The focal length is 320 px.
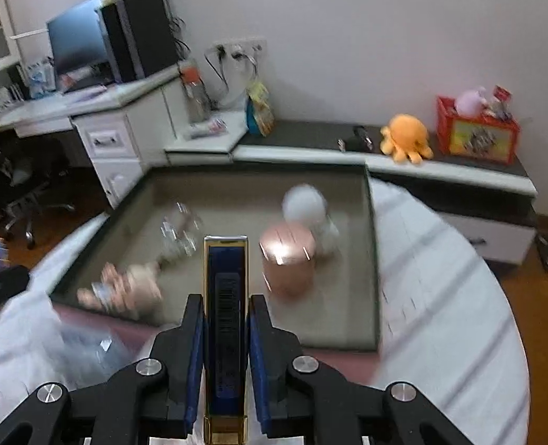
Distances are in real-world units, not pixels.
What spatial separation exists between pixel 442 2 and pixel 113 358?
1418mm

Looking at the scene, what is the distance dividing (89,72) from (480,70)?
1953 millimetres

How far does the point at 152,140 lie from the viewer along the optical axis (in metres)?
1.206

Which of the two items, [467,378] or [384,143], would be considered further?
[384,143]

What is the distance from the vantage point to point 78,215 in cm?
172.5

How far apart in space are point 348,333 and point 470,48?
1299 mm

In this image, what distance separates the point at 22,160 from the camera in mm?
1409

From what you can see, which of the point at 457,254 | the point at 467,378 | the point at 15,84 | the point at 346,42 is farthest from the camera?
the point at 15,84

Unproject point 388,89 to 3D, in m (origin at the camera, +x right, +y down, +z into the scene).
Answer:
(0.491, -0.544, 1.217)

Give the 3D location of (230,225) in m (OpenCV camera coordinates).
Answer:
(-0.050, 0.003, 0.378)

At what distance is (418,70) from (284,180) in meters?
1.094

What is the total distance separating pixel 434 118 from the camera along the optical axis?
4.003ft

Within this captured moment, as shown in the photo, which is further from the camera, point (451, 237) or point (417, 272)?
point (451, 237)

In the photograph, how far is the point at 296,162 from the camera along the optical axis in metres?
0.377

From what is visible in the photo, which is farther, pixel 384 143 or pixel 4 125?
pixel 4 125

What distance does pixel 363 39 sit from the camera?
112.0cm

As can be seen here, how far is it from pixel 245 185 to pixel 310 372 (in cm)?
34.4

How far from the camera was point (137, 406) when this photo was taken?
0.187ft

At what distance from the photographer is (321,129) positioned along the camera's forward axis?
132.6cm

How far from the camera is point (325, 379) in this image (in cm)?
7.1

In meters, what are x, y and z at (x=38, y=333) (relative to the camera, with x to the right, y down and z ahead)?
(-0.243, 0.119, 0.260)

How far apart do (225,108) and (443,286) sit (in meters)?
1.408

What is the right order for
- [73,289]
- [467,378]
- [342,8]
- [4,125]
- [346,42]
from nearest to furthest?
[467,378] → [73,289] → [342,8] → [346,42] → [4,125]
